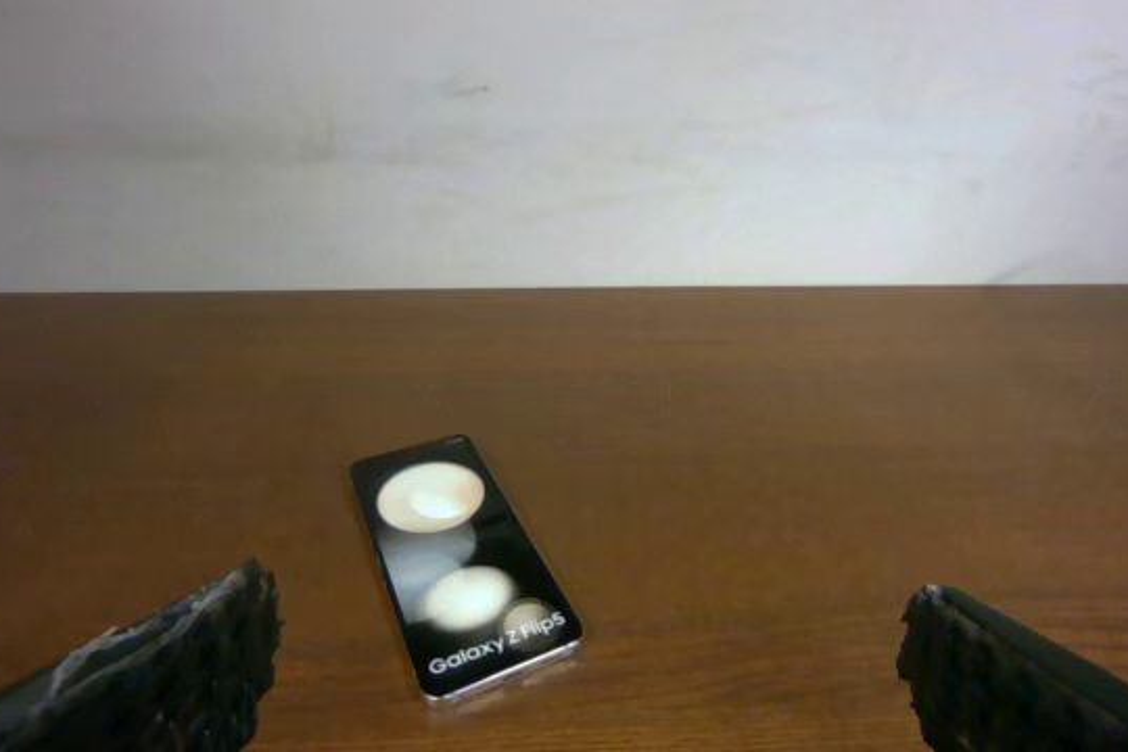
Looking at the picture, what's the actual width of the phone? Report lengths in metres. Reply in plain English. Somewhere near 0.069 m.
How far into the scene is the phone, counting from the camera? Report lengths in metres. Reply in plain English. About 0.292 m from the camera.
